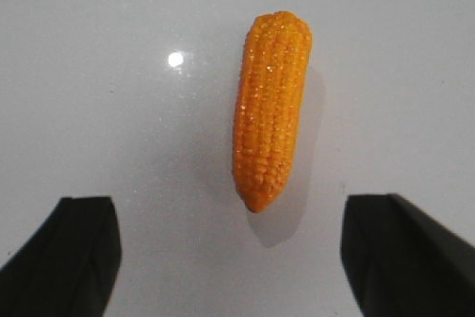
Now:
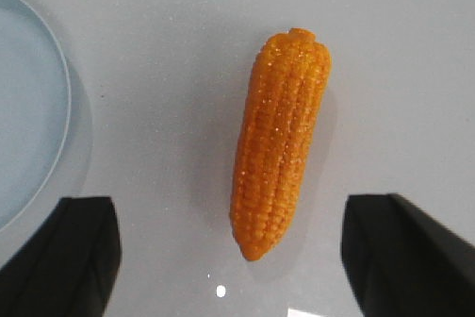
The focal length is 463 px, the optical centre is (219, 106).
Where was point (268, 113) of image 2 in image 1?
[259, 74]
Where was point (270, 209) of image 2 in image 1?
[268, 155]
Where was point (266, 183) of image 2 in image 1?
[262, 132]
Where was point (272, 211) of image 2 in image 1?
[271, 156]
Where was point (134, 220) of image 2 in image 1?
[141, 196]
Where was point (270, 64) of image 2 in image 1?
[257, 36]
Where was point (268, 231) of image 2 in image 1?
[268, 175]
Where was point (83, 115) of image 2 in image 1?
[93, 108]
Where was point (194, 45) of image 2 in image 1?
[192, 44]
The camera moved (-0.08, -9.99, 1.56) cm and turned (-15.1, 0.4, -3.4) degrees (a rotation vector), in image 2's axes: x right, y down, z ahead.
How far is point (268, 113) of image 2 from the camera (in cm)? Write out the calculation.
Same point in image 1: (259, 74)
Lens distortion: small
With the camera's turn undone = (259, 74) rotated by (15.1, -0.4, 3.4) degrees = (264, -51)
Shift in y = -51 - 113 = -164 px
Pixels from centre = -51 - 106 = -157 px
Depth = (focal length * move down - pixels from centre * move ahead) / shift = (463 * (-9.99) - (-157) * 1.56) / (-164) = (-4625.37 - (-244.92)) / (-164) = -4380.45 / (-164) = 26.7 cm
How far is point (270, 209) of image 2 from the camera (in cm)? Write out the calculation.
Same point in image 1: (268, 155)
Lens distortion: small
With the camera's turn undone = (268, 155) rotated by (15.1, -0.4, 3.4) degrees = (266, 35)
Shift in y = 35 - 209 = -174 px
Pixels from centre = 35 - 106 = -71 px
Depth = (focal length * move down - pixels from centre * move ahead) / shift = (463 * (-9.99) - (-71) * 1.56) / (-174) = (-4625.37 - (-110.76)) / (-174) = -4514.61 / (-174) = 25.9 cm
